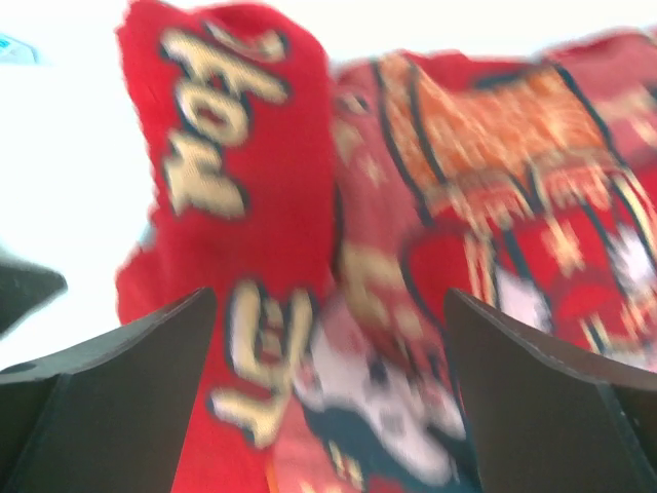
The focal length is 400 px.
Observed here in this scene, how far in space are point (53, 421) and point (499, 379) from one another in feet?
0.310

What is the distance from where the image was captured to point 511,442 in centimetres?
9.3

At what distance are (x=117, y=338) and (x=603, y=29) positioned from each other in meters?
0.386

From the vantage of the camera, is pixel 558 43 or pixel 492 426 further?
pixel 558 43

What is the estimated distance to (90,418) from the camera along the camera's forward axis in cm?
7.4

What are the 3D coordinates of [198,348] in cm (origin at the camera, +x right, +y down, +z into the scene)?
(-4.4, 3.2, 13.3)

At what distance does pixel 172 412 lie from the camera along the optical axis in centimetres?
11.2

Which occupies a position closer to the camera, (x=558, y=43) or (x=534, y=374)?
(x=534, y=374)

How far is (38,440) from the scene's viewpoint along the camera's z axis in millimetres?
62

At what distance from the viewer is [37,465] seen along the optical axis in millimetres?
64

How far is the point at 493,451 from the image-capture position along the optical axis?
10.4 centimetres

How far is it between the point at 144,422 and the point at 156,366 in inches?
0.53

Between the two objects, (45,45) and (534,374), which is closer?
(534,374)

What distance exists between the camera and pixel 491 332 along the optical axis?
0.105 meters

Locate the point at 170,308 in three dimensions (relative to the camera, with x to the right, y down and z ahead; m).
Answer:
(-0.047, 0.017, 0.119)

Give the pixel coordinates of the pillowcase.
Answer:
(339,308)

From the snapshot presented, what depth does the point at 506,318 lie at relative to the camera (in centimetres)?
10.9
